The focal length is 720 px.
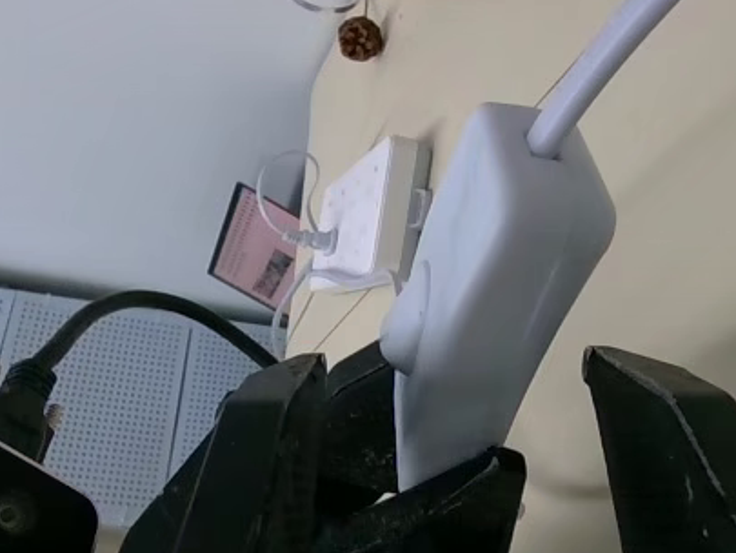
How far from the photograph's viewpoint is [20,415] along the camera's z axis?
0.586 ft

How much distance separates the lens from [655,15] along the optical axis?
0.242 feet

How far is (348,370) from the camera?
12.3cm

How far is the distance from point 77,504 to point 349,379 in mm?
78

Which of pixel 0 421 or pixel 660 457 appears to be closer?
pixel 660 457

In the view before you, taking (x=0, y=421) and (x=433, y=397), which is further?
(x=0, y=421)

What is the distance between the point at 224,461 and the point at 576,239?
0.148ft

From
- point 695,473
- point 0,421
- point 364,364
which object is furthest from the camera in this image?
point 0,421

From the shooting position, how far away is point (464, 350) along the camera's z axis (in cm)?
8.9

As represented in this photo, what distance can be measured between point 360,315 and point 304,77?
1.413 feet

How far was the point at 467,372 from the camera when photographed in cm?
9.1

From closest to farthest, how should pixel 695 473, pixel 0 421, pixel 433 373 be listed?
1. pixel 695 473
2. pixel 433 373
3. pixel 0 421

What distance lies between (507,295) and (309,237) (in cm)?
44.1

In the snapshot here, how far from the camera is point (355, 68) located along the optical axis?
2.205 ft

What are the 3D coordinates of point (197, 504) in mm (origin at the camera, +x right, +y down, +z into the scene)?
(-16, 21, 65)

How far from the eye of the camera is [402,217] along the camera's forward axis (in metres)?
0.429

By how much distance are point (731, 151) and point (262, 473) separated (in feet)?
0.567

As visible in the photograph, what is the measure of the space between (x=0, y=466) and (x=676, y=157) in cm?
19.5

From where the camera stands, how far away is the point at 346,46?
590 millimetres

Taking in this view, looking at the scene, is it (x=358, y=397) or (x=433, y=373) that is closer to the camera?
(x=433, y=373)

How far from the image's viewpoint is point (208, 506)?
6.5 cm

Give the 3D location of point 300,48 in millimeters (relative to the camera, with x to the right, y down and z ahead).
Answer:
(-74, -250, 801)

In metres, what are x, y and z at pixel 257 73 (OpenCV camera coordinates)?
(-0.128, -0.233, 0.840)
